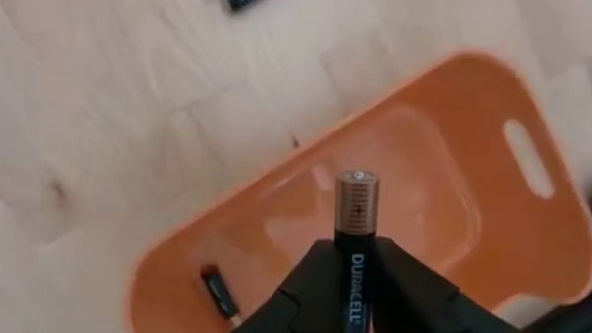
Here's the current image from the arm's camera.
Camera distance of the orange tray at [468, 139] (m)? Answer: Roughly 0.241 meters
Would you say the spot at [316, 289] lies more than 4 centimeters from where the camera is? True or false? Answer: True
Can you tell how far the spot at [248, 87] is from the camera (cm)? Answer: Roughly 23.7 centimeters
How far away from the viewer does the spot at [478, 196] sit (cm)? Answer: Roughly 25.1 centimeters
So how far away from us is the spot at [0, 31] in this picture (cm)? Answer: Roughly 21.3 centimeters
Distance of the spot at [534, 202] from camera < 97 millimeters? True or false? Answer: False
